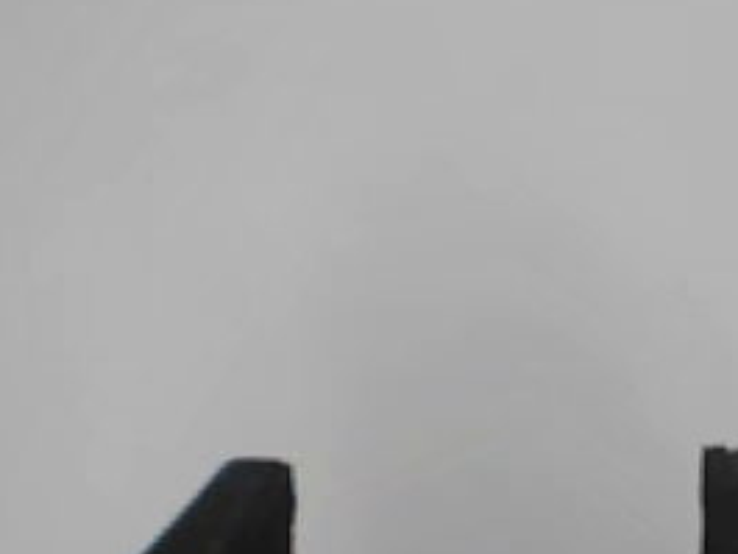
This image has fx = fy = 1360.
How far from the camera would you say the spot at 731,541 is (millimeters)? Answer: 103mm
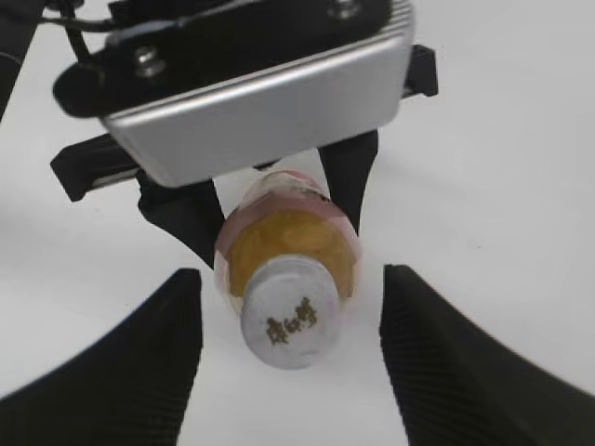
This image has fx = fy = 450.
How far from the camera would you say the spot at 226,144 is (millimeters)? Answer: 109mm
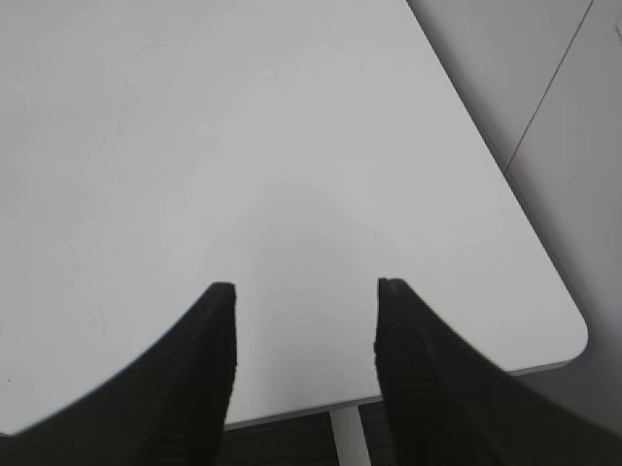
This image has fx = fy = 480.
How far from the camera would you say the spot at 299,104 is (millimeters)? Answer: 514mm
